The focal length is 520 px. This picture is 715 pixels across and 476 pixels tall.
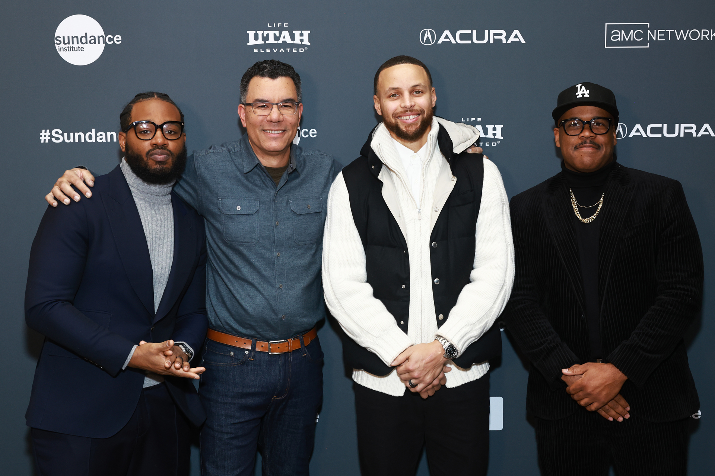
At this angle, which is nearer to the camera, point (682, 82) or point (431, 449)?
point (431, 449)

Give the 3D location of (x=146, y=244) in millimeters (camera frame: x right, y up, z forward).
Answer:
(-804, -23, 1972)

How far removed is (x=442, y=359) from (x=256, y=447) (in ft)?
3.09

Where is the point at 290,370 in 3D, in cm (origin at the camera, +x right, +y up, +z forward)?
(-28, -56, 217)

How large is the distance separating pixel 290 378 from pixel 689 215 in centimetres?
177

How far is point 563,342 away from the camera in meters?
2.09

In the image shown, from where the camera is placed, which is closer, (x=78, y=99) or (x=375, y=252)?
(x=375, y=252)

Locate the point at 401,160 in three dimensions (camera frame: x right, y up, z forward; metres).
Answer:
(0.18, 0.32, 2.12)

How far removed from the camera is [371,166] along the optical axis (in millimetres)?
2109

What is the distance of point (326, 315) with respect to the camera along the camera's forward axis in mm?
2719

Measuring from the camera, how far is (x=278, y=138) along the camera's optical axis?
84.5 inches

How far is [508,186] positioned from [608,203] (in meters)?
0.66

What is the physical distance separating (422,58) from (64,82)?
184cm

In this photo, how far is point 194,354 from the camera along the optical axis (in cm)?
204

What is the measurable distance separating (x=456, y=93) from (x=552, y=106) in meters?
0.50

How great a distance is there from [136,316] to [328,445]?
53.1 inches

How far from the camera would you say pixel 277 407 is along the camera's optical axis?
2.21 metres

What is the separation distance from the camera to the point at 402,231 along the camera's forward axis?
2.04m

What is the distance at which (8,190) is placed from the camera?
267 cm

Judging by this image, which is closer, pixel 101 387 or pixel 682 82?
pixel 101 387

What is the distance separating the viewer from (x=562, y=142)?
2.21 metres
